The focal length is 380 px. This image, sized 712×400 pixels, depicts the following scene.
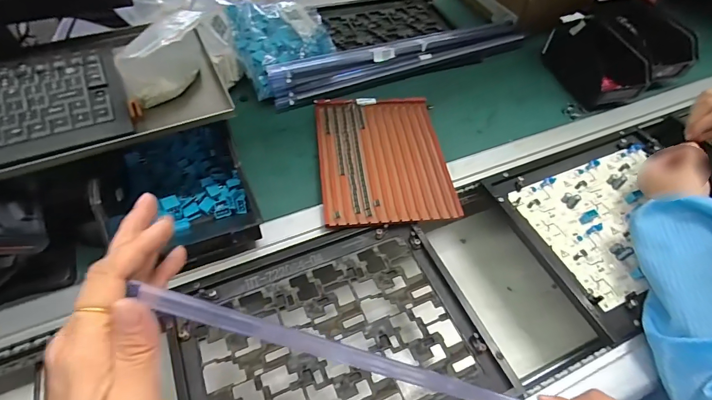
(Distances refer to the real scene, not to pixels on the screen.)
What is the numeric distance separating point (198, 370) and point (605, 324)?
449mm

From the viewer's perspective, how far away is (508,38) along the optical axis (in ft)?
2.426

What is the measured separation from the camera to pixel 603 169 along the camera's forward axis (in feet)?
1.876

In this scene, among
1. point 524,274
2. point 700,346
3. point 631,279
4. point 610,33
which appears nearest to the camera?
point 700,346

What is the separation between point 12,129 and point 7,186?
56 mm

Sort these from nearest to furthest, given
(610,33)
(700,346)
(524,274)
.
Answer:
(700,346) < (524,274) < (610,33)

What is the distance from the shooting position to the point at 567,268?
1.566 ft

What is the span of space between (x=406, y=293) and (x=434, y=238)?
0.190 meters

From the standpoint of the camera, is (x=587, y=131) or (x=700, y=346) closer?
(x=700, y=346)

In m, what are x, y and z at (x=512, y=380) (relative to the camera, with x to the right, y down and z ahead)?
(0.161, 0.187, 0.387)

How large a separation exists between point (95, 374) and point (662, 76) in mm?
878

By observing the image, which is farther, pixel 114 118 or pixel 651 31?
pixel 651 31

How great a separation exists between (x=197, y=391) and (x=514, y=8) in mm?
818

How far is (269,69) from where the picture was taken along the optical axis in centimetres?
56.1

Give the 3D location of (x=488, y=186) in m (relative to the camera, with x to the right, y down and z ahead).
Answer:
(0.190, -0.019, 0.541)

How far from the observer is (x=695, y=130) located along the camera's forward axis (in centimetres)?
47.6

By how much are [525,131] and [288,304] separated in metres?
0.460

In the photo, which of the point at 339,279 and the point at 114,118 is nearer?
the point at 114,118

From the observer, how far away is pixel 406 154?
554 mm

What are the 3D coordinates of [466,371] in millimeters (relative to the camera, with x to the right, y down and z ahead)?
(118, 184, 401)

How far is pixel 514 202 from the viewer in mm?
530

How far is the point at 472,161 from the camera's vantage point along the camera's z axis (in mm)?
559

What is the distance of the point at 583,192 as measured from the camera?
0.548m
